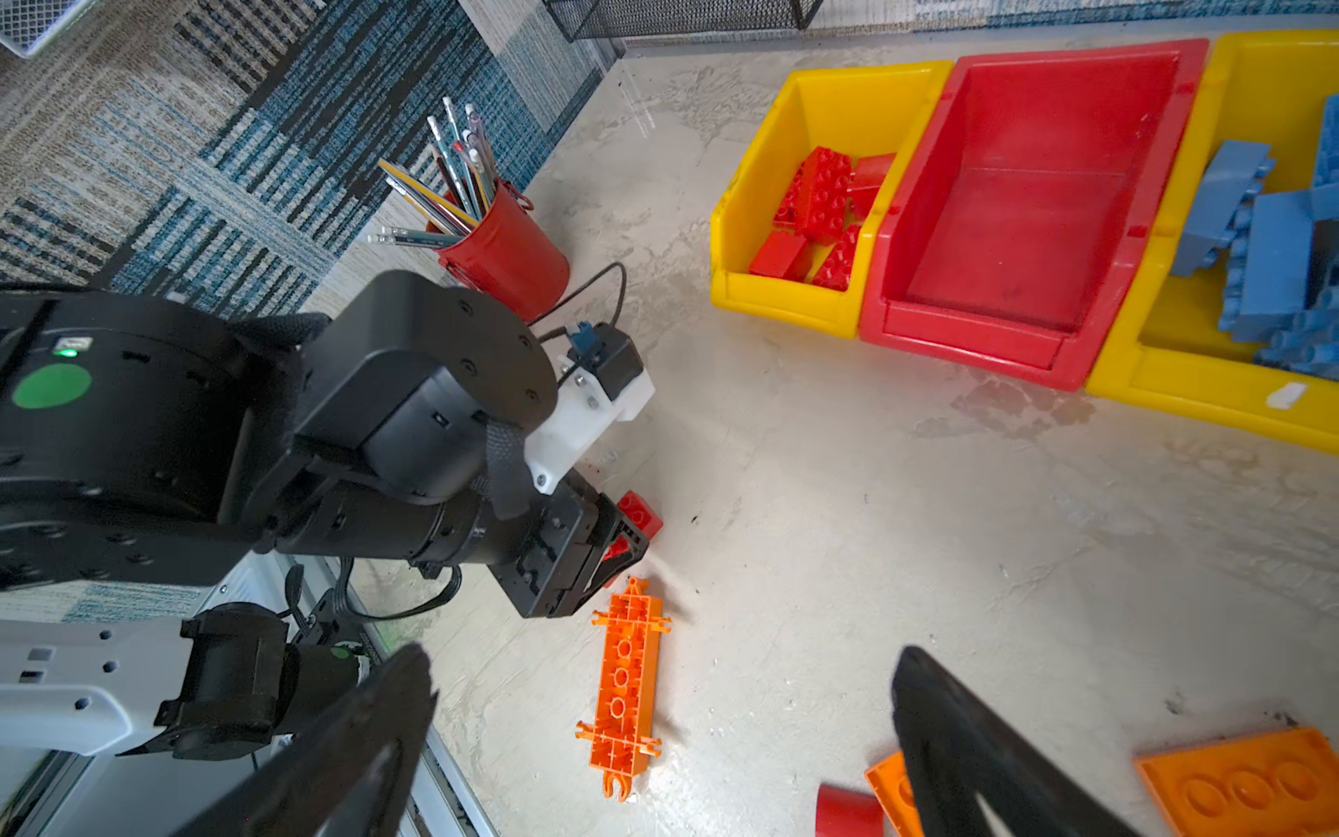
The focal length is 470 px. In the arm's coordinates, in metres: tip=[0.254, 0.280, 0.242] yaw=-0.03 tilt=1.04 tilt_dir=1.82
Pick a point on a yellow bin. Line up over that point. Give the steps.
Yellow bin: pixel (862, 111)
Spot straight below the gripper: (829, 696)
Error right in the image: about 0.096 m
Error up in the image: about 0.373 m
Image right, in the arm's axes = (cos(yaw), sin(yaw)) = (cos(-0.03), sin(-0.03)) = (1.000, -0.030)
Image up, in the arm's axes = (-sin(yaw), cos(yaw)) = (0.030, 1.000)
Move = error right * image right + error up * image up = 0.096 * (1.000, -0.030) + 0.373 * (0.030, 1.000) = (0.107, 0.370) m
Target = tip + move = (0.254, 0.280) + (0.107, 0.370) = (0.361, 0.650) m
Distance to move = sqrt(0.107^2 + 0.370^2) = 0.385 m
Lined up before moving (within 0.02 m)? 0.385 >= 0.02, so no
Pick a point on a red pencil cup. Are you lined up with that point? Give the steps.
Red pencil cup: pixel (509, 259)
Spot straight below the gripper: (829, 696)
Error right in the image: about -0.238 m
Error up in the image: about 0.353 m
Image right, in the arm's axes = (cos(yaw), sin(yaw)) = (cos(-0.03), sin(-0.03)) = (1.000, -0.030)
Image up, in the arm's axes = (-sin(yaw), cos(yaw)) = (0.030, 1.000)
Move = error right * image right + error up * image up = -0.238 * (1.000, -0.030) + 0.353 * (0.030, 1.000) = (-0.227, 0.360) m
Target = tip + move = (0.254, 0.280) + (-0.227, 0.360) = (0.027, 0.640) m
Distance to move = sqrt((-0.227)^2 + 0.360^2) = 0.426 m
Lined up (within 0.02 m)? 0.426 >= 0.02, so no
